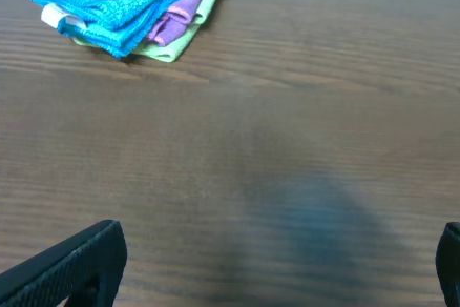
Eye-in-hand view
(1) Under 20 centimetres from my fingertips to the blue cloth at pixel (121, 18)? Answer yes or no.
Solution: no
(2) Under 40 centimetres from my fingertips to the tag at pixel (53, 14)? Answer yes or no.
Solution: yes
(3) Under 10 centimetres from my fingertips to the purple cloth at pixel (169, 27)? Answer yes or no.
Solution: no
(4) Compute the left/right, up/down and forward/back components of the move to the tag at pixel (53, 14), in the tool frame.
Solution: 17.0 centimetres left / 3.1 centimetres up / 19.3 centimetres forward
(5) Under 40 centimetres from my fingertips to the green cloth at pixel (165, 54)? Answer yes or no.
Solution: yes
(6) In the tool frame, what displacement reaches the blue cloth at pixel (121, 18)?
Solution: 12.5 centimetres left / 2.5 centimetres up / 20.7 centimetres forward
